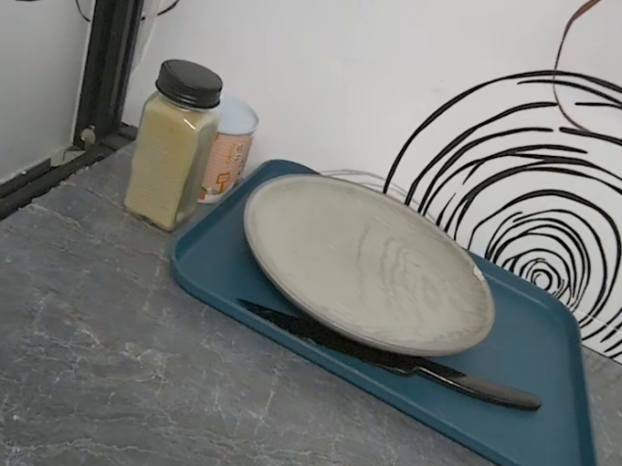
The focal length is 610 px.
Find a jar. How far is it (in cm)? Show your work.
Location: (180, 119)
Edge pixels: (151, 222), (195, 63)
Size in pixels = √((195 - 151)² + (222 - 63)²) = 165 px
True size ≈ 11.0 cm
Depth = focal length × true size / size in pixels = 610 × 11.0 / 165 = 40.7 cm
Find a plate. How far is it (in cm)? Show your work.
Location: (344, 248)
Edge pixels: (247, 202), (489, 332)
Size in pixels = √((489 - 247)² + (332 - 202)²) = 275 px
True size ≈ 19.8 cm
Depth = focal length × true size / size in pixels = 610 × 19.8 / 275 = 43.9 cm
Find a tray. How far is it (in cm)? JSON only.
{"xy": [545, 445], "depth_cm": 40.1}
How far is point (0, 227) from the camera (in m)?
0.38
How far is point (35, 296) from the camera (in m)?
0.35
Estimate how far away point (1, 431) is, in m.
0.28
